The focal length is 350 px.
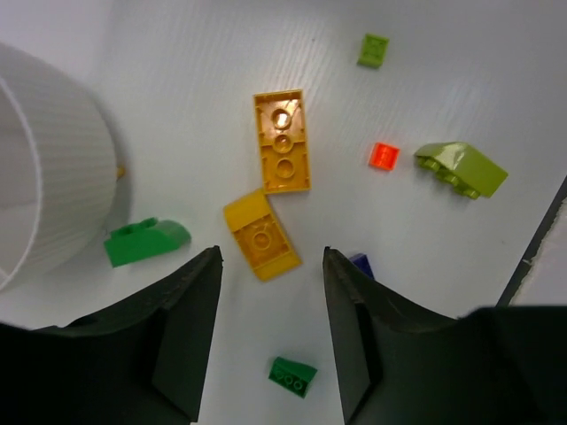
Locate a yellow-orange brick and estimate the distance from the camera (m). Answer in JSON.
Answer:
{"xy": [261, 235], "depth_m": 0.237}

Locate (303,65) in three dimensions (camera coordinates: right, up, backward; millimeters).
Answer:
(11, 100, -235)

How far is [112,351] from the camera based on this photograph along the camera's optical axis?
59 mm

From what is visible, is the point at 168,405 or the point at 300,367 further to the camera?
the point at 300,367

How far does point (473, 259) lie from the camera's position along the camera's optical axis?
0.253 meters

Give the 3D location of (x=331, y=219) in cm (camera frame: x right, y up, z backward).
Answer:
(3.3, -0.5, -25.2)

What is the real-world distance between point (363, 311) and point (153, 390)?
0.165 ft

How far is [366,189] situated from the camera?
0.812 ft

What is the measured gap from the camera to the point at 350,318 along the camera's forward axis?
0.299 ft

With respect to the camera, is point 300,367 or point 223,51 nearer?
point 223,51

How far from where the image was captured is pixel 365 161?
24.4 centimetres

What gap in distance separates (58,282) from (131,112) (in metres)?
0.145

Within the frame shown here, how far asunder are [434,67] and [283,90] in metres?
0.103

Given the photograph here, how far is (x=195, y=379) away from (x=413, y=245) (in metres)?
0.190

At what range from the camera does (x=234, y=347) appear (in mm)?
273

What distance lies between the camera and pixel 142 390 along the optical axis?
7.0 centimetres

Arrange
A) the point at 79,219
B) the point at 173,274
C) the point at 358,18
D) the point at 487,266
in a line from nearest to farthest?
1. the point at 173,274
2. the point at 79,219
3. the point at 358,18
4. the point at 487,266

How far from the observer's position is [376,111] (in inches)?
9.36
